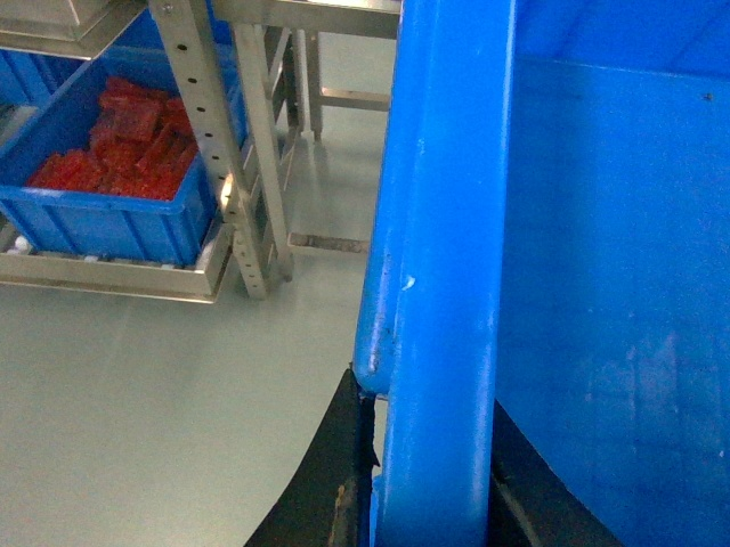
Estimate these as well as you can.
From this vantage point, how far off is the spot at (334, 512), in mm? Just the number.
64
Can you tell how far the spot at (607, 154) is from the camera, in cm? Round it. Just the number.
25
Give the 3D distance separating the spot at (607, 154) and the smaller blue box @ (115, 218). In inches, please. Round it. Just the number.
32
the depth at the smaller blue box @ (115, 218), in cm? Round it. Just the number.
80
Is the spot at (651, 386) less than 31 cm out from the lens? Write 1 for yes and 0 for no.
1
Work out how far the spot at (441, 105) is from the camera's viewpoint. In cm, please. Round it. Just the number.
8
